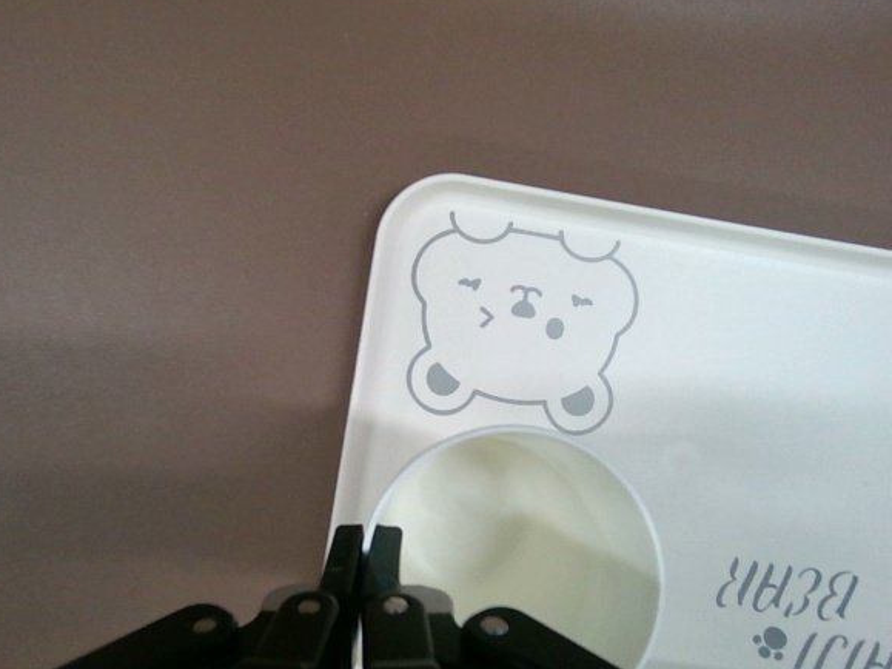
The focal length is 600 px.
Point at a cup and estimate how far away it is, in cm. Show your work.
Position in the image: (523, 544)
Edge pixels: (393, 493), (659, 574)
Size in the image = √((659 − 393)² + (574 − 493)²) = 278 px
Physical size ≈ 9.5 cm
Depth = focal length × physical size / size in the image = 600 × 9.5 / 278 = 20.5 cm
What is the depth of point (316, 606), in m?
0.118
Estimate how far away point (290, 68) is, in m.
0.267
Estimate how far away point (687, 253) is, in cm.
27.2
